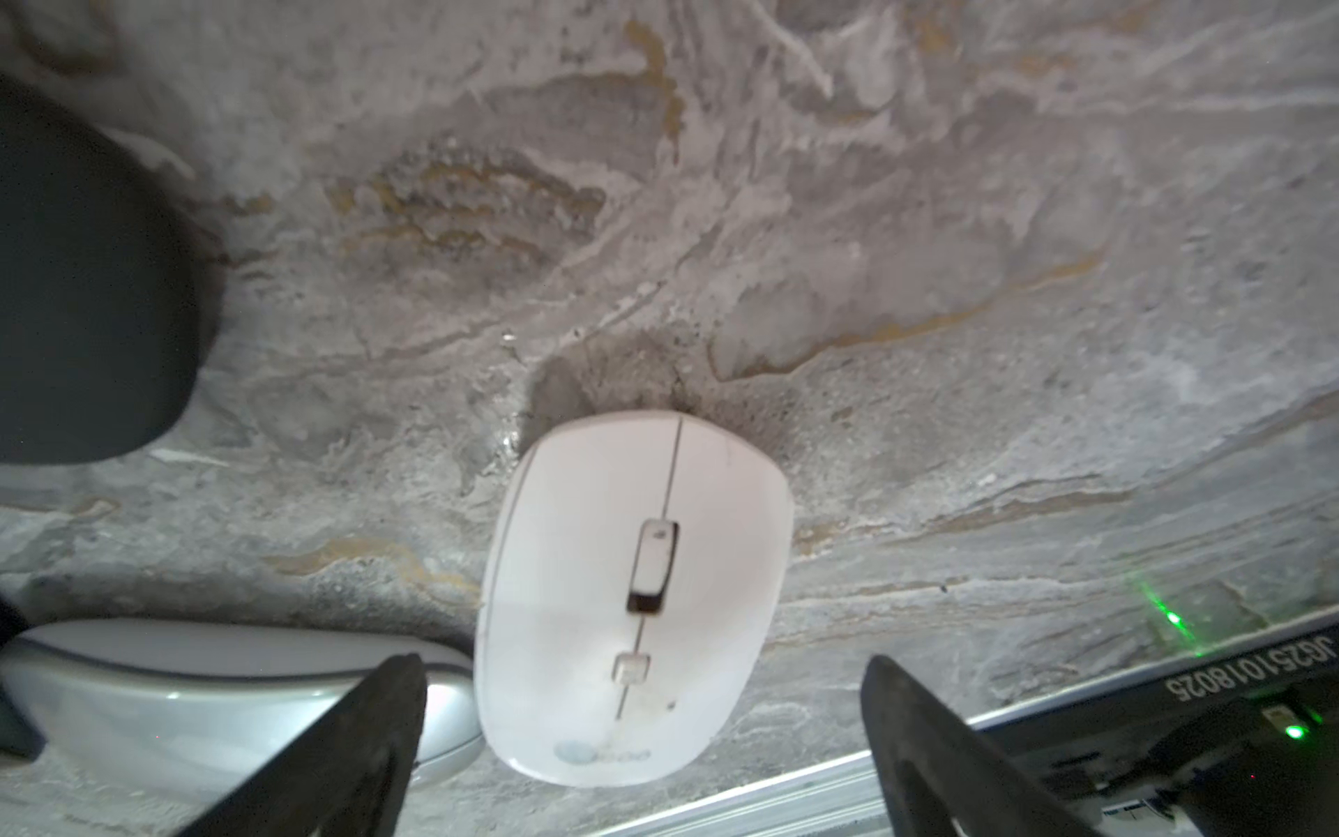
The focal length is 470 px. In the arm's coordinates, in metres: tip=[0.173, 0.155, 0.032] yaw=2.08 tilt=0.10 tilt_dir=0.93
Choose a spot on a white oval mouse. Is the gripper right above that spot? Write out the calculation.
White oval mouse: pixel (671, 503)
Where the gripper would land: (643, 573)
Offset right in the image ≈ 0.004 m
Offset up in the image ≈ 0.034 m
Image right, in the arm's axes = (cos(yaw), sin(yaw)) = (cos(2.08), sin(2.08)) = (-0.487, 0.873)
Image up, in the arm's axes = (-sin(yaw), cos(yaw)) = (-0.873, -0.487)
Move = offset right × image right + offset up × image up = 0.004 × (-0.487, 0.873) + 0.034 × (-0.873, -0.487) = (-0.032, -0.013) m
Target = tip + move = (0.173, 0.155) + (-0.032, -0.013) = (0.141, 0.142) m
Length of the move = √((-0.032)² + (-0.013)²) = 0.035 m
Lined up (within 0.02 m)? 0.035 ≥ 0.02, so no
